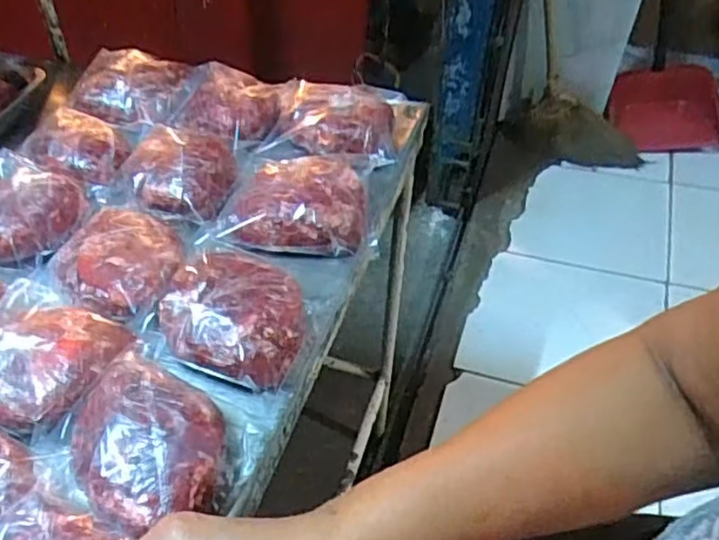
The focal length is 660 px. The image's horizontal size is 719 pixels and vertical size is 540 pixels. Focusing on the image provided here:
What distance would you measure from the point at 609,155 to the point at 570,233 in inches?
21.67

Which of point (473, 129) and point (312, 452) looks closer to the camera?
point (312, 452)

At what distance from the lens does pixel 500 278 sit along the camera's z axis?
1.610 metres

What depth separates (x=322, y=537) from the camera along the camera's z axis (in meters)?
0.307

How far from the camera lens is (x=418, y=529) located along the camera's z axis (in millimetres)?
319

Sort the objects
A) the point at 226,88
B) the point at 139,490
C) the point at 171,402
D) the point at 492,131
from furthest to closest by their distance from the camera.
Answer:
1. the point at 492,131
2. the point at 226,88
3. the point at 171,402
4. the point at 139,490

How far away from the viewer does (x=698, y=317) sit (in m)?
0.356

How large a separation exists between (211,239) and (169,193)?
6.9 centimetres

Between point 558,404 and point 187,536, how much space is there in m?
0.205

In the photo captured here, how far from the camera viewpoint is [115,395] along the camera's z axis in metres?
0.455

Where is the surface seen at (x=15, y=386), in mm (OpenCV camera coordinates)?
(-262, 87, 465)

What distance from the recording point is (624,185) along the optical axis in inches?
76.13

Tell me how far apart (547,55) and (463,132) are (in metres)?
0.337

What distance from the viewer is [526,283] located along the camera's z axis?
5.272 ft

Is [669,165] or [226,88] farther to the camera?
[669,165]

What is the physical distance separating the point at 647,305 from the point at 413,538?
139.4 centimetres

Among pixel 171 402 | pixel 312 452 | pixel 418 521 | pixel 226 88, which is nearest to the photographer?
pixel 418 521

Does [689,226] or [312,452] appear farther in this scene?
[689,226]

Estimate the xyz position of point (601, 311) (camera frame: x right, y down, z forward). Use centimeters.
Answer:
(52.3, 9.6, 154.0)

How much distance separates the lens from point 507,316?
4.946ft

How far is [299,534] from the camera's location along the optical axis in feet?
1.012

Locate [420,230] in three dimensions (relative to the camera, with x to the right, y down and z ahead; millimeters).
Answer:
(157, -102, 1834)

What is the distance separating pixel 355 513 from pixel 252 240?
0.360 metres
